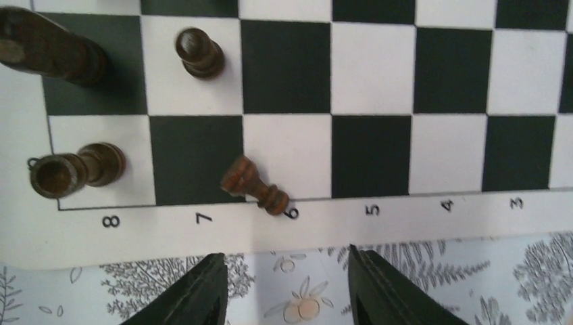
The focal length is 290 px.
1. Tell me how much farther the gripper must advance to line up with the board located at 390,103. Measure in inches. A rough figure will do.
2 inches
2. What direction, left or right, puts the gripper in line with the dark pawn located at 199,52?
left
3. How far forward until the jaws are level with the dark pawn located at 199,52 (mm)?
24 millimeters
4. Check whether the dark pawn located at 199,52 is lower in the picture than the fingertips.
no
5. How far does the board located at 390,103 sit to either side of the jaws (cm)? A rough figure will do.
4 centimeters to the right
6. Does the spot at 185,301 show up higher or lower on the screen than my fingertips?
lower
